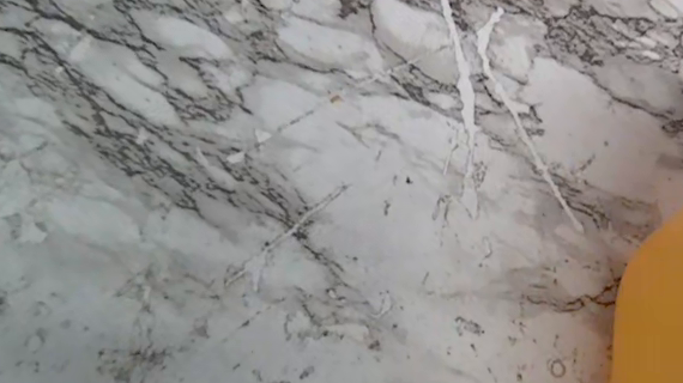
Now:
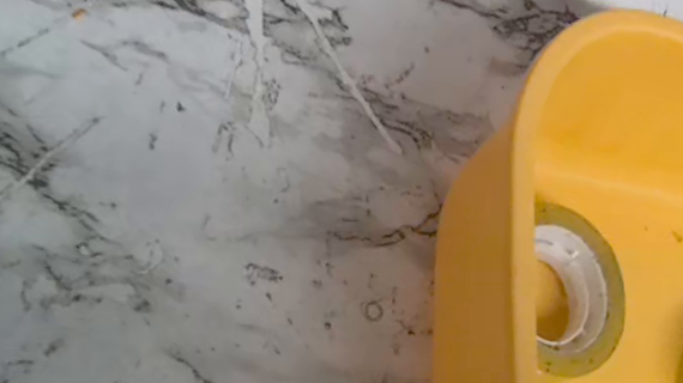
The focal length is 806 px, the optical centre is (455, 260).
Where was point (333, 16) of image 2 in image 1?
[530, 110]
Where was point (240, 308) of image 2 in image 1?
[449, 355]
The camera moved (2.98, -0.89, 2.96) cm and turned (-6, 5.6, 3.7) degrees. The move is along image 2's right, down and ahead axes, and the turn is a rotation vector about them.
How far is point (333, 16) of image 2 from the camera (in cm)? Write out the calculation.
Same point in image 1: (530, 110)
Lens distortion: small, but non-square pixels can throw off triangulation
Estimated depth ~ 22.8 cm
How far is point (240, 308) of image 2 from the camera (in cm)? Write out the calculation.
Same point in image 1: (449, 355)
Lens distortion: small
Corrected for the turn = (449, 355) rotated by (6, -5.6, -3.7) degrees = (374, 273)
Disparity in x = 374 - 240 = 134 px
Pixels from centre = 374 - 455 = -81 px
Depth = (focal length * move right - pixels from centre * move ahead) / disparity = (806 * 2.98 - (-81) * 2.96) / 134 = (2401.88 - (-239.76)) / 134 = 2641.64 / 134 = 19.7 cm
